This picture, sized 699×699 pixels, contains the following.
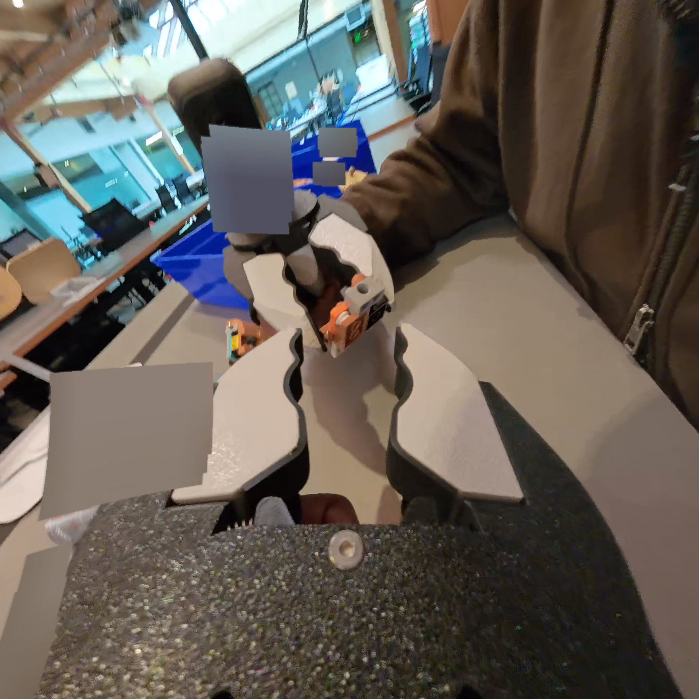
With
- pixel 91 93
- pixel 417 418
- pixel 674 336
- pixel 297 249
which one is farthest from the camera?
pixel 91 93

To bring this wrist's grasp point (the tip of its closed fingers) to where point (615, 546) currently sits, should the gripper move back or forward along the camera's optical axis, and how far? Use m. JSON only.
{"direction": "back", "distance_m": 0.090}

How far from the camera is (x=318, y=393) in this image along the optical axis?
27.7cm

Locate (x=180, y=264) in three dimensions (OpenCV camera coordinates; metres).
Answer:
(-0.265, -0.132, 0.459)

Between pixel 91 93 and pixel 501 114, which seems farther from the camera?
pixel 91 93

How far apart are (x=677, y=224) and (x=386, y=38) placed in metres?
5.846

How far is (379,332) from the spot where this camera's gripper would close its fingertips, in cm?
16.4

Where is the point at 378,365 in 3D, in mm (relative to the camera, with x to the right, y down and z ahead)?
(27, 15, 272)

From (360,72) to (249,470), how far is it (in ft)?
21.812

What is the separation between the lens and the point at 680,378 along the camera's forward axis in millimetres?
154

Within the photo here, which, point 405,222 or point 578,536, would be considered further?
point 405,222

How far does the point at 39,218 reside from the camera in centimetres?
490.2

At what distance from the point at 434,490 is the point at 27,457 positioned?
547 mm

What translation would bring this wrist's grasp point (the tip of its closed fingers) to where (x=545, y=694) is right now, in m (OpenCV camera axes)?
(0.025, 0.052, -0.108)

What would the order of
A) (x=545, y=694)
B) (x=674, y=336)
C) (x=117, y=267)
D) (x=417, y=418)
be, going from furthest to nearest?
(x=117, y=267)
(x=674, y=336)
(x=417, y=418)
(x=545, y=694)

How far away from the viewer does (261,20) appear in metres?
4.623

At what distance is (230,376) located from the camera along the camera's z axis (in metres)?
0.095

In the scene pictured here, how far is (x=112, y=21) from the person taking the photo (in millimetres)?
4029

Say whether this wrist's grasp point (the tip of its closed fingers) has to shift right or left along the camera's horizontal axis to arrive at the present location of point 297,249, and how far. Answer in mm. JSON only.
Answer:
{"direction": "left", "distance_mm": 39}

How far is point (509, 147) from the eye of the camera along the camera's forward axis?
245 mm

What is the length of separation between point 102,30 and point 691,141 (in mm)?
6980

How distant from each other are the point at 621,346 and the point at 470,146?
23.0cm

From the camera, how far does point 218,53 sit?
476.7cm

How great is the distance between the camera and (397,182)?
1.020ft

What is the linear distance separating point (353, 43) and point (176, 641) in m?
7.063

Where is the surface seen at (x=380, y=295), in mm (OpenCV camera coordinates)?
(14, -25, 136)

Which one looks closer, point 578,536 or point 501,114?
point 578,536
